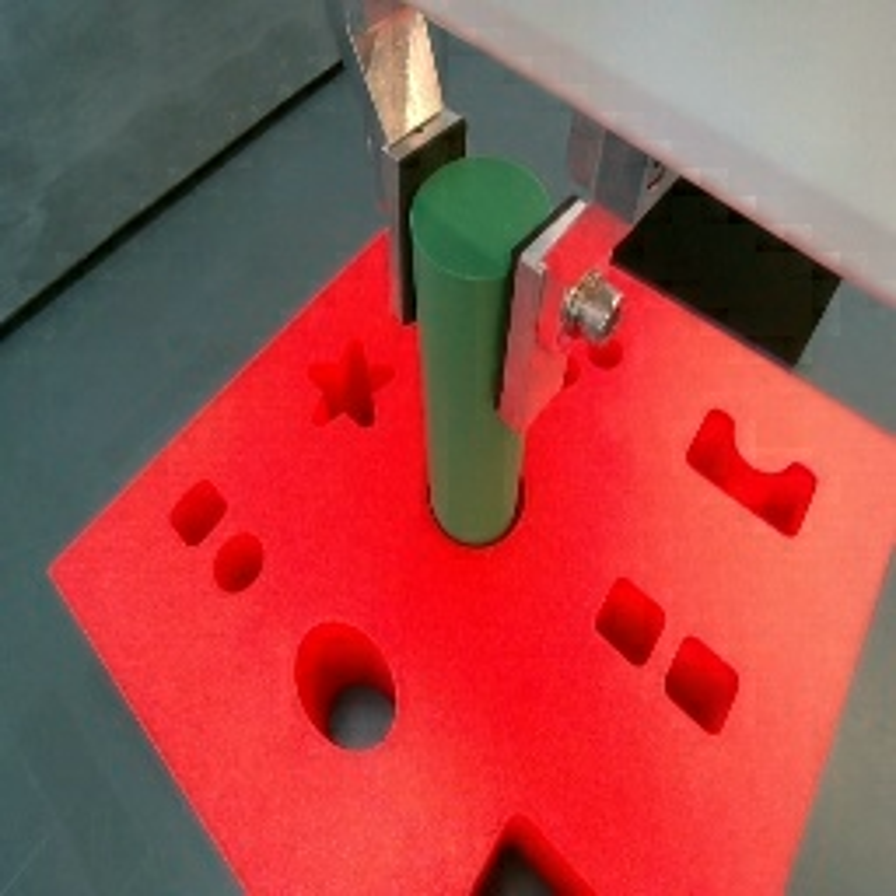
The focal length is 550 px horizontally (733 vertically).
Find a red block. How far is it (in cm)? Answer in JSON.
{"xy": [638, 687], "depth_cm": 16.6}
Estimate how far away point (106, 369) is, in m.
0.31
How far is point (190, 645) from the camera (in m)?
0.18
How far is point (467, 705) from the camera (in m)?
0.17
